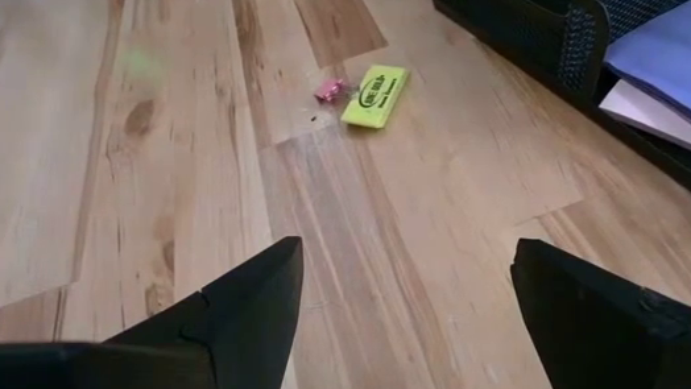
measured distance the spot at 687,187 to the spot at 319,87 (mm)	178
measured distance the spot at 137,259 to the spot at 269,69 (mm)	132
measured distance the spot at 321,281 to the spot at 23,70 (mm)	298
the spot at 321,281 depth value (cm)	17.2
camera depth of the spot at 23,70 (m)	0.322
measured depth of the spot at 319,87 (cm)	23.8
